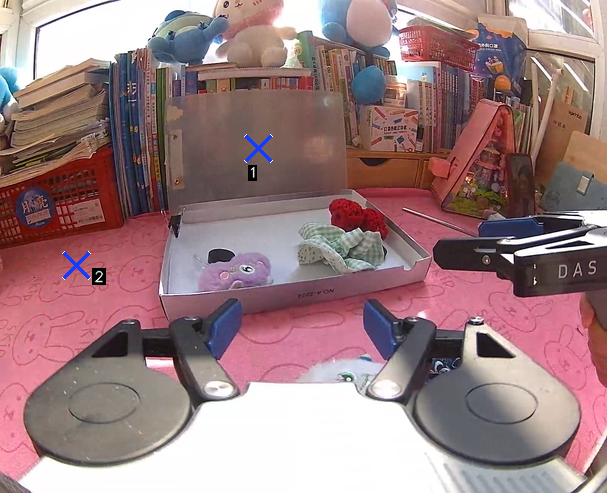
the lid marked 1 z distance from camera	460 mm.
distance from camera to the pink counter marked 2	311 mm.
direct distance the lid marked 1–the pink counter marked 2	350 mm.
